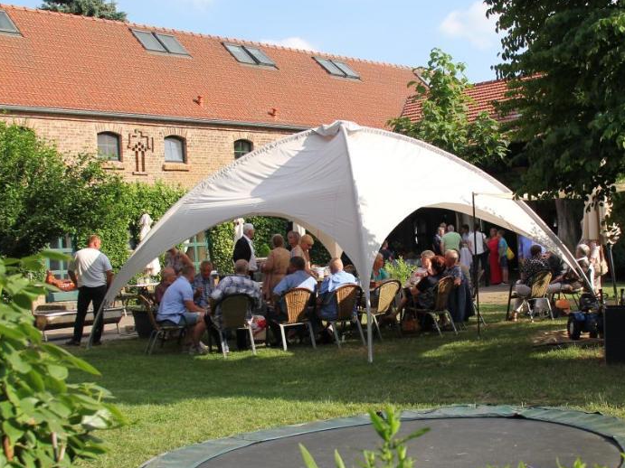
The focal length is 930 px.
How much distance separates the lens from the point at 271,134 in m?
33.2

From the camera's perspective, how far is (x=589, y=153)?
870 centimetres

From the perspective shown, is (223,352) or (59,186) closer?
(223,352)

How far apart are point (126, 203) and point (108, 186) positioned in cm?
450

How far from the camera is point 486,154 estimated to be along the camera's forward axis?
24.5 m

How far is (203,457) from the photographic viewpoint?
609 cm

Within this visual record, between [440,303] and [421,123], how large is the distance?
11.2 m

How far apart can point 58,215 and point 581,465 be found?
22.1 meters

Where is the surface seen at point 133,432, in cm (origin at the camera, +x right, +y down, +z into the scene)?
(-139, 155, 740)

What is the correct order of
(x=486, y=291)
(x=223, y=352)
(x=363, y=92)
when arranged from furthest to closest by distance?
(x=363, y=92) → (x=486, y=291) → (x=223, y=352)

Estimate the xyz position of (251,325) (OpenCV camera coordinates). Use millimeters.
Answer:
(-818, 1254, 12813)

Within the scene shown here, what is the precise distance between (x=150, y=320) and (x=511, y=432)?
31.8 ft

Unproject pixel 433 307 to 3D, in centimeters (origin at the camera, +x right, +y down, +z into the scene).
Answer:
(180, 109, 1372)

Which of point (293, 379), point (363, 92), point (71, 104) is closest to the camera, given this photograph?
point (293, 379)

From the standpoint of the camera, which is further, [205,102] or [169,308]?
[205,102]

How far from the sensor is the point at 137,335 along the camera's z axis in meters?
16.0

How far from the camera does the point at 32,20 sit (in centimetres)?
3170

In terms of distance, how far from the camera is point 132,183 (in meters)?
29.6

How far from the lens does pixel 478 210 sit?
13.9 meters

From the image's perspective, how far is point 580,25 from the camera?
8640 mm

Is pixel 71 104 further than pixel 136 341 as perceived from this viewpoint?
Yes

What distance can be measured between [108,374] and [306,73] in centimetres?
2680

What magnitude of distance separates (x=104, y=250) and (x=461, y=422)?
2260cm
